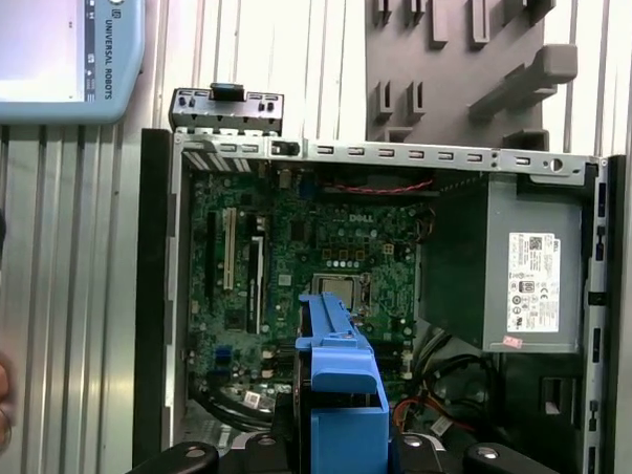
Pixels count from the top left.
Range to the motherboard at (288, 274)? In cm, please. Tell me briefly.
Roughly 44.6 centimeters.

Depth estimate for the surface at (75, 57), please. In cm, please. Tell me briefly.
Looks like 41.5 centimeters.

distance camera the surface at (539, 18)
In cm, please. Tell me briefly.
It's roughly 47.3 centimeters from the lens.

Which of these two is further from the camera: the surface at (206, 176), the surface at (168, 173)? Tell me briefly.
My answer is the surface at (206, 176).

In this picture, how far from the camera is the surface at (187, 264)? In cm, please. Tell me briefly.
Approximately 41.8 centimeters.

